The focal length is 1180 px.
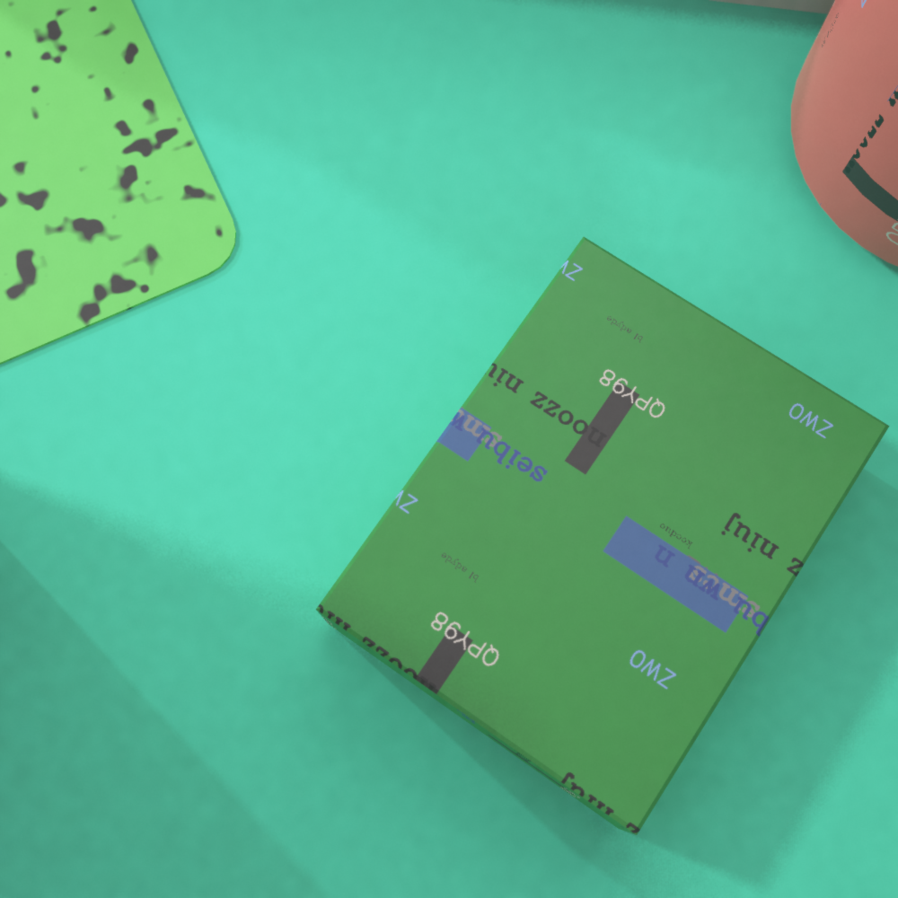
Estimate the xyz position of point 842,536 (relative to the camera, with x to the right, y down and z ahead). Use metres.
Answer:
(0.083, 0.019, 0.251)

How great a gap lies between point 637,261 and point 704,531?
0.236 ft

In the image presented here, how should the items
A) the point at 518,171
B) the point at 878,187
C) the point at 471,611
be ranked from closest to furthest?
the point at 471,611 → the point at 878,187 → the point at 518,171

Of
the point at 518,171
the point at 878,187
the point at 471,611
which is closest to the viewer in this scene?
the point at 471,611

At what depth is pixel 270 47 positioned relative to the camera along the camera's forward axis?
28.2 cm

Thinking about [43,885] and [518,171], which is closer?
[43,885]

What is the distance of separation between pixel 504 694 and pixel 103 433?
106 millimetres

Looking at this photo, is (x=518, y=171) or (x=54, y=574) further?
(x=518, y=171)

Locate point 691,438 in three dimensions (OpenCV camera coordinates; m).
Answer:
(0.047, -0.002, 0.230)

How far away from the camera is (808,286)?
0.27 metres

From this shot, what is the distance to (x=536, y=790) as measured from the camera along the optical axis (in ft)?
0.78

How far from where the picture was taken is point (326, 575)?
24.9 centimetres

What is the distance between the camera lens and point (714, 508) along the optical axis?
22.6 cm

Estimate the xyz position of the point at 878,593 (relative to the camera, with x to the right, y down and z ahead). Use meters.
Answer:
(0.090, 0.030, 0.248)

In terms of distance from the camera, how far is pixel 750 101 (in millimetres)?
278

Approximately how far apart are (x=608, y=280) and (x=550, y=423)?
0.03 metres

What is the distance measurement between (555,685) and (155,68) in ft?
0.56

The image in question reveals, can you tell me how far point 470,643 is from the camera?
0.721 feet

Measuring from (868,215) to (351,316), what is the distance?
11.3cm

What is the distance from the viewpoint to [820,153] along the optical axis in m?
0.26

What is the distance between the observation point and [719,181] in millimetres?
273

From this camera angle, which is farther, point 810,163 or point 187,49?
point 187,49

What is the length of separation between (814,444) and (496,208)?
9.1 cm
